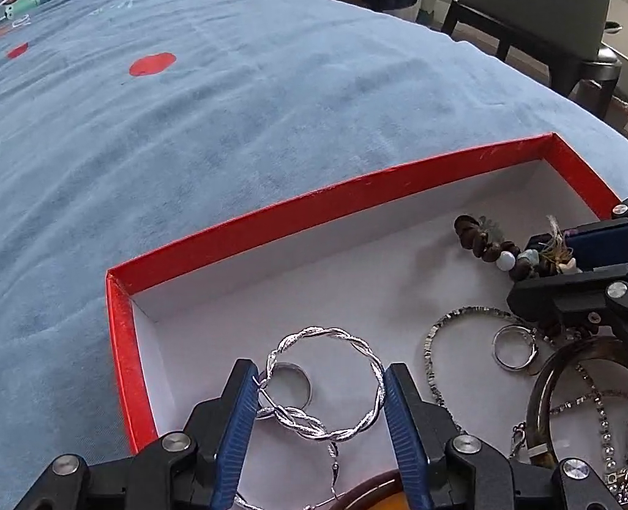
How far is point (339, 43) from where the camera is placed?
11.24 inches

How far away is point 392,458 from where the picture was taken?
0.355 feet

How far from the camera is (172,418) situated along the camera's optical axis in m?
0.110

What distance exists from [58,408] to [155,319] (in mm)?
53

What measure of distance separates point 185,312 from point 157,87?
200 millimetres

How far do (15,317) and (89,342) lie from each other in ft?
0.154

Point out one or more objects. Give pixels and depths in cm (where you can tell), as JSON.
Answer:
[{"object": "rhinestone chain", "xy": [608, 427]}, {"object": "blue bedspread", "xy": [127, 164], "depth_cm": 19.0}, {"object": "thin silver bangle", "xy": [439, 341]}, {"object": "red box", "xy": [311, 201], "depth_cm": 12.8}, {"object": "dark bangle", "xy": [543, 409]}, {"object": "silver ring", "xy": [295, 384]}]

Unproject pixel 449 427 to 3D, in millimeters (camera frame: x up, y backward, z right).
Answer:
(-41, -80, 33)

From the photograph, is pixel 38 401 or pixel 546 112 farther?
pixel 546 112

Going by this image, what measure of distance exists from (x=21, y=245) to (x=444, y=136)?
242 mm

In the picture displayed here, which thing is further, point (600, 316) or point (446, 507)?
point (600, 316)

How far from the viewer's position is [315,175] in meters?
0.181

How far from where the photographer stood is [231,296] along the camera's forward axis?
0.459 feet

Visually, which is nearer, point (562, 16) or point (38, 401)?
point (38, 401)

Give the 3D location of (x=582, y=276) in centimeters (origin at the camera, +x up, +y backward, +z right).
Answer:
(-0.6, -10.6, 9.3)

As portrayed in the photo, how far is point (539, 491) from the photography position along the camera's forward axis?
0.058 metres

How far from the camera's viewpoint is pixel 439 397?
0.395ft

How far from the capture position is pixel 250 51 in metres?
0.279
